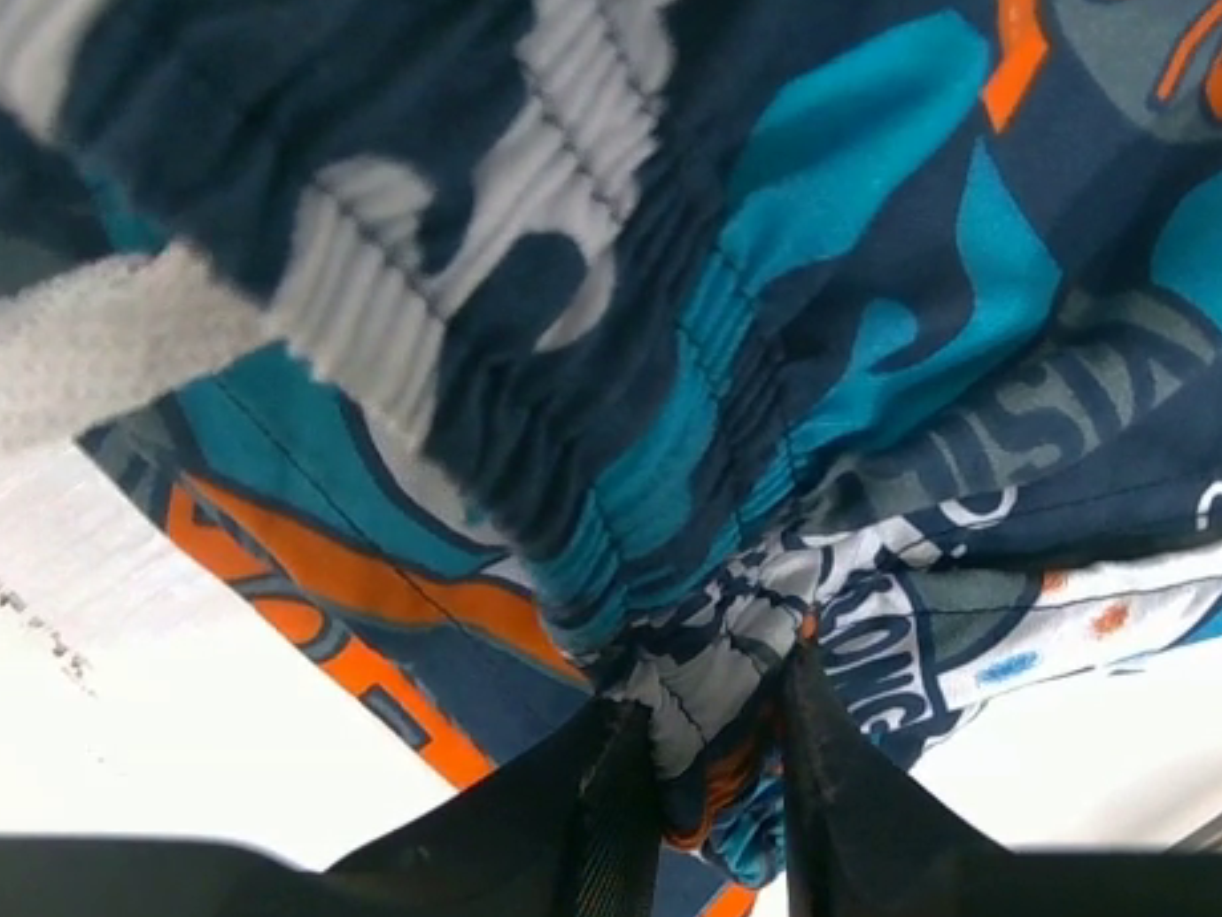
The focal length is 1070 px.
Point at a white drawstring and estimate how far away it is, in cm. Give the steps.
Pixel: (94, 344)
Opposite edges: (49, 283), (103, 419)
Size in the image = √((103 − 49)² + (419 − 283)²) = 146 px
Real size ≈ 1.3 cm
Distance = focal length × real size / size in the image = 1070 × 1.3 / 146 = 9.5 cm
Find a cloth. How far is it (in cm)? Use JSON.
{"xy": [1021, 291], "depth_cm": 14.8}
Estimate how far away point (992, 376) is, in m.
0.15
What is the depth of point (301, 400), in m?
0.12
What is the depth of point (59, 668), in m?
0.14
